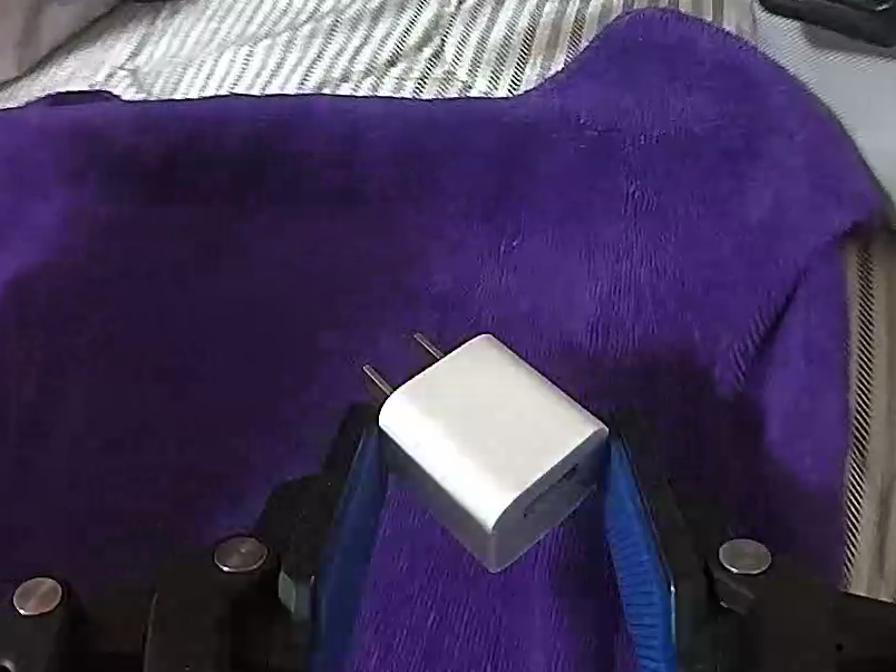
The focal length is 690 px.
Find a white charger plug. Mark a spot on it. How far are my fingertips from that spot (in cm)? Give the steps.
Where the fingertips would meet: pixel (499, 440), depth ≈ 12.9 cm
White charger plug: pixel (500, 456), depth ≈ 10.2 cm
Forward = object depth − fingertip depth = 10.2 − 12.9 = -2.7 cm
Right of the fingertips ≈ 0.0 cm
Down from the fingertips ≈ -0.5 cm
Total distance = √(forward² + right² + down²) = √((-2.7)² + 0.0² + (-0.5)²) = 2.7 cm
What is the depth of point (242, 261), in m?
0.195
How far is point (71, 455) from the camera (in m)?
0.172
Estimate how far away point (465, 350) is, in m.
0.118
